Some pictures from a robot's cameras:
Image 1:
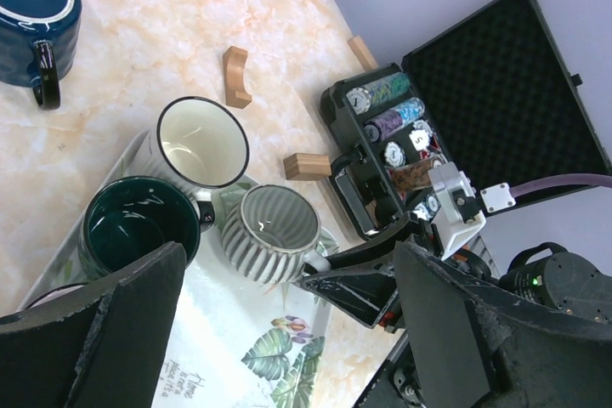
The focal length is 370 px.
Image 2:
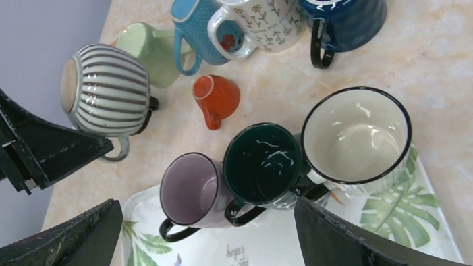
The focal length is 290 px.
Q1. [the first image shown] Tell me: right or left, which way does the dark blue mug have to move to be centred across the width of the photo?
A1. right

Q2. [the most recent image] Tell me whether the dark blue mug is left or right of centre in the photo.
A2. right

